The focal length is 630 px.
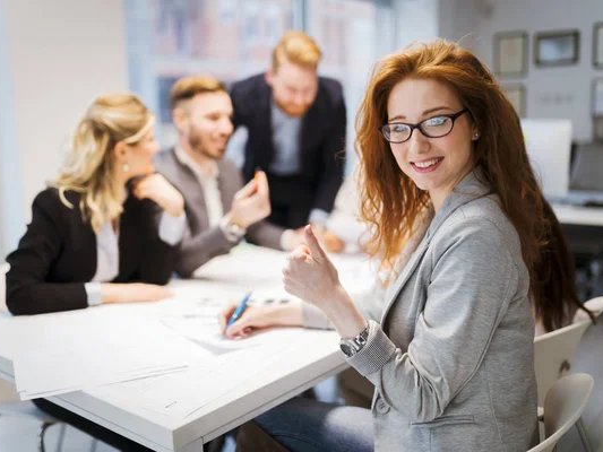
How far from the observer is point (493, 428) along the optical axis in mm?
1239

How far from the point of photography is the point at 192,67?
14.0 ft

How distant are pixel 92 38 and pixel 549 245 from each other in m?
1.81

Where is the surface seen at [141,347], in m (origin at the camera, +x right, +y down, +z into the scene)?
(-0.41, 0.31, 1.60)

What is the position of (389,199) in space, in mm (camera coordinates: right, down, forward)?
(222, -67, 1598)

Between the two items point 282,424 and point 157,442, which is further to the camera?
point 282,424

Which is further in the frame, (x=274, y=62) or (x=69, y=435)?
(x=274, y=62)

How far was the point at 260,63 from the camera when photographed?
13.2 feet

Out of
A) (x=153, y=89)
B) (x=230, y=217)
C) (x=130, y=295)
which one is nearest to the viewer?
(x=130, y=295)

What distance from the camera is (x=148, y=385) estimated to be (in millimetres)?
1378

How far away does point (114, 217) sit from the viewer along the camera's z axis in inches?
81.6

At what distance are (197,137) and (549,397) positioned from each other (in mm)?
1597

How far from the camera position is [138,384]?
1.38m

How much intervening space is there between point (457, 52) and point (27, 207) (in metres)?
1.65

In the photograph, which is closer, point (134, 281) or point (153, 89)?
point (134, 281)

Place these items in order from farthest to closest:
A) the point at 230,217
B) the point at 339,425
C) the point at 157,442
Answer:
1. the point at 230,217
2. the point at 339,425
3. the point at 157,442

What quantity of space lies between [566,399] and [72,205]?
148cm

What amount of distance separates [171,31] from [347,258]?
2448mm

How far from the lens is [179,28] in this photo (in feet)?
14.4

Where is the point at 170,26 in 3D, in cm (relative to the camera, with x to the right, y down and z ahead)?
(-89, -136, 429)

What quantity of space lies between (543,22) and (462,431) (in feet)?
19.3

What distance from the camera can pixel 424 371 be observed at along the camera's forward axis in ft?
3.94

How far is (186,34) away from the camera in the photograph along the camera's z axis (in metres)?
4.43
